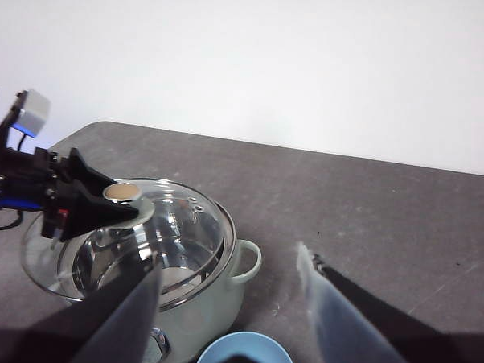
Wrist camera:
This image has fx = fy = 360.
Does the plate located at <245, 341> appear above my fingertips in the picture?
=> No
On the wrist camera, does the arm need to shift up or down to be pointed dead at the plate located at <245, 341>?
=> Down
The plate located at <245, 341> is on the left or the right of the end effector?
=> Right
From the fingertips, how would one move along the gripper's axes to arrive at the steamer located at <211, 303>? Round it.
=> Left by 3 cm / down by 21 cm / forward by 24 cm
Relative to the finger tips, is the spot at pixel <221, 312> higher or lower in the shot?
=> Lower
